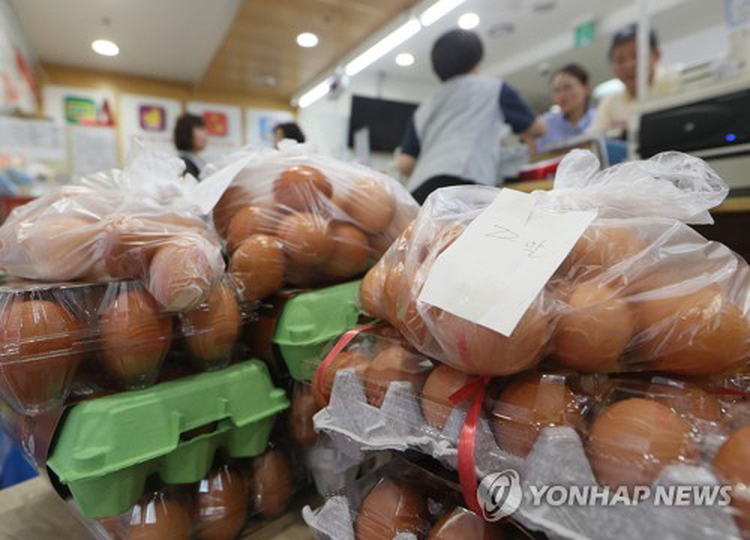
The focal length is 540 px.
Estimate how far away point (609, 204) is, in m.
0.327
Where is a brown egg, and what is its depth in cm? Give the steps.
Position in the image: (491, 342)
Opposite edges: (434, 336), (545, 344)
Apparent size = sqrt((545 - 434)^2 + (344 - 336)^2) = 111 px
Actual size: about 5.7 cm
Depth = focal length * actual size / apparent size = 540 * 5.7 / 111 = 27.7 cm
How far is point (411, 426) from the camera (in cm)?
30.7
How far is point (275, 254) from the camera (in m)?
0.422
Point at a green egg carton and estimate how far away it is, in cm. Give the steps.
Position in the image: (158, 429)
Opposite edges: (56, 474), (281, 390)
Apparent size = sqrt((281 - 56)^2 + (474 - 390)^2) = 240 px
Actual size: about 15.7 cm
Depth = focal length * actual size / apparent size = 540 * 15.7 / 240 = 35.3 cm
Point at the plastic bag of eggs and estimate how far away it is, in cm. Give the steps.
Position in the image: (306, 219)
Opposite edges: (218, 231), (416, 204)
Apparent size = sqrt((416 - 218)^2 + (231 - 204)^2) = 200 px
Actual size: about 17.1 cm
Depth = focal length * actual size / apparent size = 540 * 17.1 / 200 = 46.2 cm
